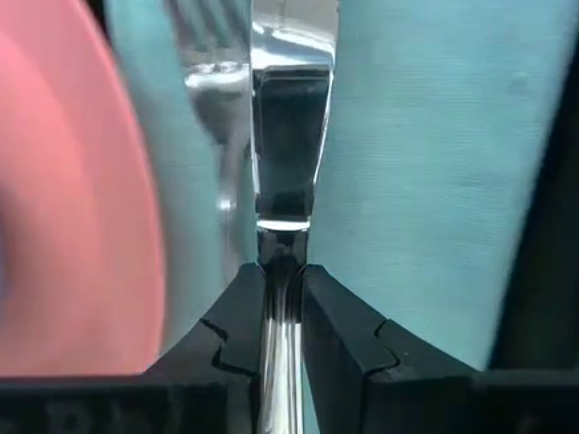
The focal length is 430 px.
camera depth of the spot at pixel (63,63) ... 12.5 cm
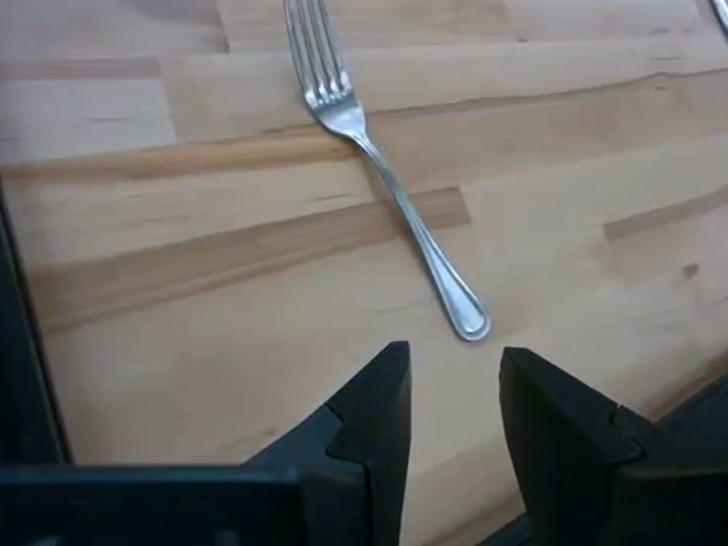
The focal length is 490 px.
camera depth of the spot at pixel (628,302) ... 27.2 cm
